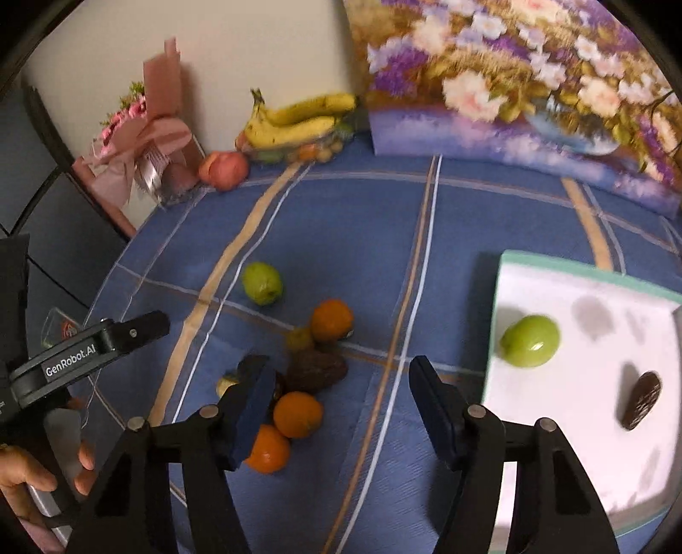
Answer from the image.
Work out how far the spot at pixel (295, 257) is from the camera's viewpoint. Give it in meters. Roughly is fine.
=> Depth: 0.28 meters.
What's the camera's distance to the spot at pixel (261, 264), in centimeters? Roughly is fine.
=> The depth is 25 centimeters.
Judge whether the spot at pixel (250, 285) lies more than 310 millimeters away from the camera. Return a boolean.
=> false
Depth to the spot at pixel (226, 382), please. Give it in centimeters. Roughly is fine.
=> Maybe 20 centimeters.
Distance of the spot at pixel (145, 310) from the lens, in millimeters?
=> Estimated at 313 millimeters.
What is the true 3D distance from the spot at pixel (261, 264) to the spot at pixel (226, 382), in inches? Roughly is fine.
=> ~5 inches
